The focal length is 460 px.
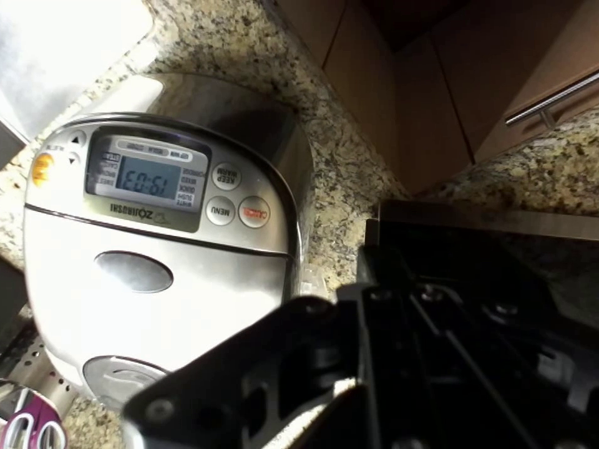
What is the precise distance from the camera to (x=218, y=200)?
1.003 ft

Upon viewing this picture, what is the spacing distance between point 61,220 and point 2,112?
0.267m

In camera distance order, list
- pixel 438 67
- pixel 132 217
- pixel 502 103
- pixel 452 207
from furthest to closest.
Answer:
pixel 438 67, pixel 502 103, pixel 452 207, pixel 132 217

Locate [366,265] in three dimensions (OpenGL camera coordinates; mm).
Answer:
(22, -14, -151)

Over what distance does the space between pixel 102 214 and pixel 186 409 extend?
0.829 ft

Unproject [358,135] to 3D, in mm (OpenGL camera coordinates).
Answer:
(58, 88, -453)

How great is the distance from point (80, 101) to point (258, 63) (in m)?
0.196

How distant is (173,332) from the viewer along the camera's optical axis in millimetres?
342

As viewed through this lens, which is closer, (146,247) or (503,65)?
(146,247)

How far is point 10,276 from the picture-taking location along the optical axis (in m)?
0.633

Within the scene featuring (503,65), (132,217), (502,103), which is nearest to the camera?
(132,217)

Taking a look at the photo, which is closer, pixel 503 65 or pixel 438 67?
pixel 503 65

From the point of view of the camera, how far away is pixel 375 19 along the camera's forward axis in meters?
1.141

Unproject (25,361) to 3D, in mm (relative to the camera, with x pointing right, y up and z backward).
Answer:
(-366, -183, -607)

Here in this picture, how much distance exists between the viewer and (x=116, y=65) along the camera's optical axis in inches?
17.56

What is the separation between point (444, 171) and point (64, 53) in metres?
0.407

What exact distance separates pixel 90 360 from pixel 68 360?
1.13 inches

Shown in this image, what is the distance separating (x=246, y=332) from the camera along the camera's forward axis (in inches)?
4.34

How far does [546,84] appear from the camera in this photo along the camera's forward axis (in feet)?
1.777

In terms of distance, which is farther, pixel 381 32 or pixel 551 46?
pixel 381 32

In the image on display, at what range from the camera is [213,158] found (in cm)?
30.5

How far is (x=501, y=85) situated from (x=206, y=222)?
50.0 centimetres

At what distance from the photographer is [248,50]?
41.9cm
